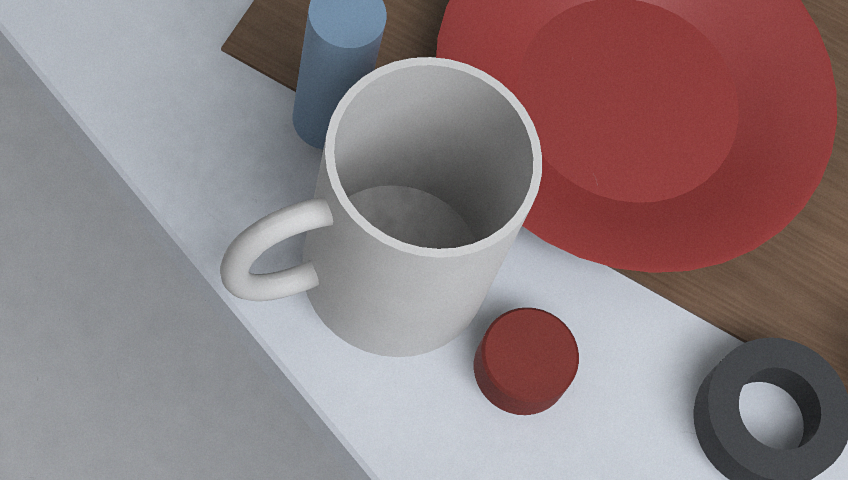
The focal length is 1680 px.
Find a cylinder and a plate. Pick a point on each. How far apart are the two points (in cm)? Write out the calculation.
Cylinder: pixel (526, 361), depth ≈ 62.4 cm
Plate: pixel (660, 119), depth ≈ 68.5 cm
Gap across the image ≈ 11.1 cm
Depth gap = 68.5 − 62.4 = 6.1 cm
Distance = √(gap across the image² + depth gap²) = √(11.1² + 6.1²) = 12.7 cm
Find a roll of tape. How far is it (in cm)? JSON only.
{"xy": [792, 377], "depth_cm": 64.1}
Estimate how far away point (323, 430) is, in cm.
63.6
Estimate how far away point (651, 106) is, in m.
0.69
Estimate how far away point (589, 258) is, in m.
0.64
